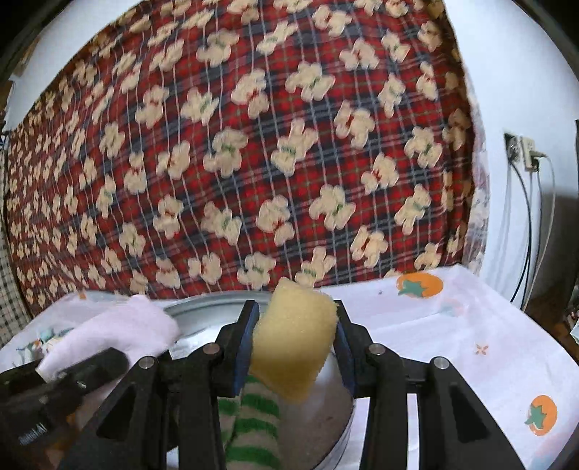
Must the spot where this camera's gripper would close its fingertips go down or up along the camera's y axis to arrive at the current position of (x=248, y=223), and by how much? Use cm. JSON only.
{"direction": "up", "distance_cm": 7.8}

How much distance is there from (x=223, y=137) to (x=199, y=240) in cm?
17.9

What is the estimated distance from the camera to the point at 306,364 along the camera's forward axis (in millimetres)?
93

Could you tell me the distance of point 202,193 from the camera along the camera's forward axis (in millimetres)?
326

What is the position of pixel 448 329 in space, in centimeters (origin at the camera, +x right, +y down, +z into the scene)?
(20.7, 10.6, 22.7)

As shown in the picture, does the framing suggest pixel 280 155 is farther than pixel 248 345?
Yes

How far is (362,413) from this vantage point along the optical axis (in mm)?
156

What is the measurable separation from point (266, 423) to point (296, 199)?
29.7 centimetres

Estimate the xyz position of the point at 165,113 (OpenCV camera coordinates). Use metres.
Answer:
(-0.214, -0.230, 0.279)

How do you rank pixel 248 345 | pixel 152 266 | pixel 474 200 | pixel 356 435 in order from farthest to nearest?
pixel 152 266, pixel 474 200, pixel 356 435, pixel 248 345

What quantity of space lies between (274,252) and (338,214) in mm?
124

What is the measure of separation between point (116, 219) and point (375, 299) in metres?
0.504

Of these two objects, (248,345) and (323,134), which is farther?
(323,134)

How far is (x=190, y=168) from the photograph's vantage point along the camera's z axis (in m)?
0.310

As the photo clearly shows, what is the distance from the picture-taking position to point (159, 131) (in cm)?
28.9

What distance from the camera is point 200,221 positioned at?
347mm

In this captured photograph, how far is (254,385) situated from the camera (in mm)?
162

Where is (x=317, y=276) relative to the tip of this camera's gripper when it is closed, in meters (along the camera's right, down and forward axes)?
(0.044, 0.011, 0.266)

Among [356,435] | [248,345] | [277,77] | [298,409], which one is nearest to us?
[248,345]

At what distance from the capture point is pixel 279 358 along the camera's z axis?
0.306 ft

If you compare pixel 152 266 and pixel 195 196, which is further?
pixel 152 266

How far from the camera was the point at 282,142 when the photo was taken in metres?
0.305

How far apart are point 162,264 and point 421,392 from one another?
436 mm

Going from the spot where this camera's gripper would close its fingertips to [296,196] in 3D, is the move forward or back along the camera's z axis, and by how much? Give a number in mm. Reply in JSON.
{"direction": "forward", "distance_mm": 208}

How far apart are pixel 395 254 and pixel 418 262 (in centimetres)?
5.7

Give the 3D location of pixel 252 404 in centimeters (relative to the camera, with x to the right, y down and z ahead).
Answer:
(-3.1, 12.3, 14.3)

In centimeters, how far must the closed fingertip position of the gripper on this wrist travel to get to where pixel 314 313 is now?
2.9
